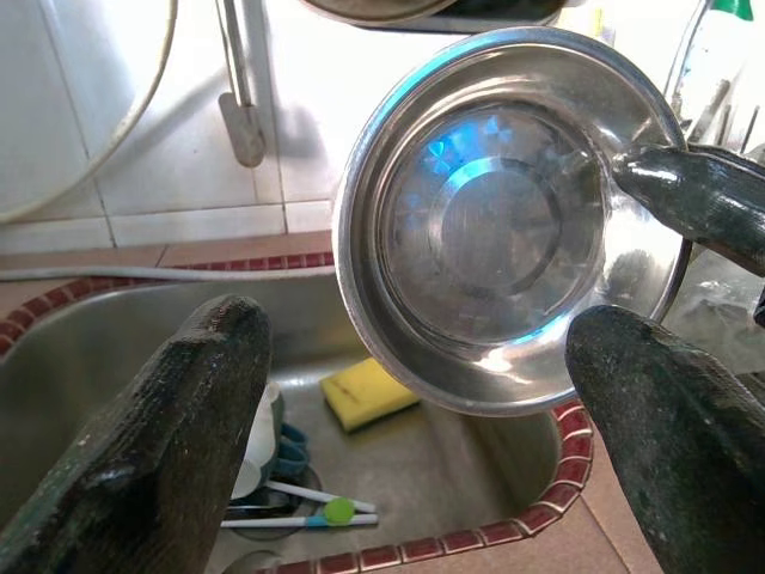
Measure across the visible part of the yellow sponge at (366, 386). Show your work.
Actual span ~ 6.8 cm
Endpoints: (356, 363), (380, 417)
Apparent span = sqrt((380 - 356)**2 + (417 - 363)**2) = 59 px
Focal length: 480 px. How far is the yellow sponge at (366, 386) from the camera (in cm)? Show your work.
Depth = focal length * actual span / apparent span = 480 * 6.8 / 59 = 55.3 cm
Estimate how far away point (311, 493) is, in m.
0.433
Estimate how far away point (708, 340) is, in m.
0.521
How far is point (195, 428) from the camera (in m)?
0.065
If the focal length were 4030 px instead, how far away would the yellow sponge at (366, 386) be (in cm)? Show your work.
Depth = focal length * actual span / apparent span = 4030 * 6.8 / 59 = 464.5 cm
